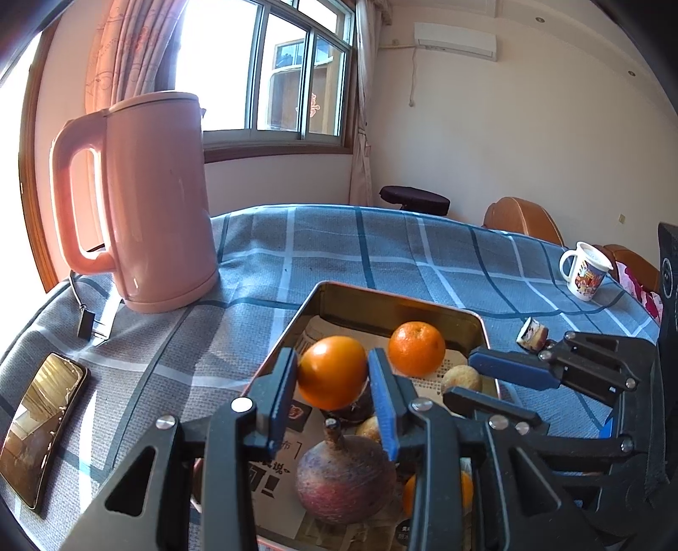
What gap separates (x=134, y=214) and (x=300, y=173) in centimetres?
159.7

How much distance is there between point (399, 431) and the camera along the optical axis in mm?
71

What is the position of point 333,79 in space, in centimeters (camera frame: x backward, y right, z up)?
(-170.3, 1.6, 183.5)

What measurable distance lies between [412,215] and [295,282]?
0.234 metres

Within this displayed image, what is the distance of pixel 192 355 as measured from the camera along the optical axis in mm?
195

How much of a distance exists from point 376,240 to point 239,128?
124.1cm

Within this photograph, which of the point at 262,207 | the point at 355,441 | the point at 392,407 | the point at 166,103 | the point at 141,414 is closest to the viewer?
the point at 392,407

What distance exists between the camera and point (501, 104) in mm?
1525

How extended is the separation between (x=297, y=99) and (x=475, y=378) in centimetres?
194.1

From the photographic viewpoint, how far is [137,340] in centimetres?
19.7

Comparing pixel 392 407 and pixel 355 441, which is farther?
pixel 355 441

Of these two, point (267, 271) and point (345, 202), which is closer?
point (267, 271)

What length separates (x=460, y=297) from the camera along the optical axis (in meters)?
0.303

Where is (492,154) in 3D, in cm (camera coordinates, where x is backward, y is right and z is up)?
(-182.4, 149.8, 126.1)

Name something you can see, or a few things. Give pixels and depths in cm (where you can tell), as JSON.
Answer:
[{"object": "smooth orange fruit", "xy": [333, 372], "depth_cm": 11.1}, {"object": "white printed mug", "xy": [587, 269]}, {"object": "pink kettle", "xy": [153, 199], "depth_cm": 19.8}, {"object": "desk", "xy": [424, 254], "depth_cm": 37.8}, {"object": "large purple-red fruit", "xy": [345, 479], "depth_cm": 8.9}, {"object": "rectangular metal tin", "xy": [297, 322], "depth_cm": 18.7}]

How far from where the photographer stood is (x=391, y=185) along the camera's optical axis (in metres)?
2.420

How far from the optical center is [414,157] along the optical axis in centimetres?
220.2

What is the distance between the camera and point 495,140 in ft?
5.724
